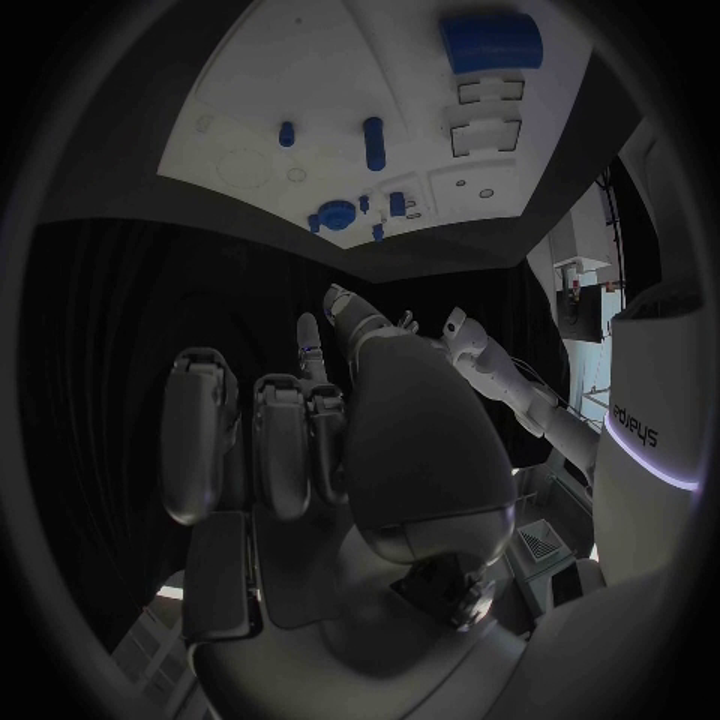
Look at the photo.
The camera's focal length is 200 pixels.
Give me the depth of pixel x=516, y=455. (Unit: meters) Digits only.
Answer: 1.095
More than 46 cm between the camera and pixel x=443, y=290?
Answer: yes
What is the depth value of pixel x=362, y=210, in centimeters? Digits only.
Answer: 26.7
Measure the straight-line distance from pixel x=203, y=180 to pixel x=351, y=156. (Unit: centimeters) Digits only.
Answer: 17.6
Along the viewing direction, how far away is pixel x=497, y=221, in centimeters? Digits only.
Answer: 30.5
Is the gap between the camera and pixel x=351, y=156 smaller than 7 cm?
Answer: no
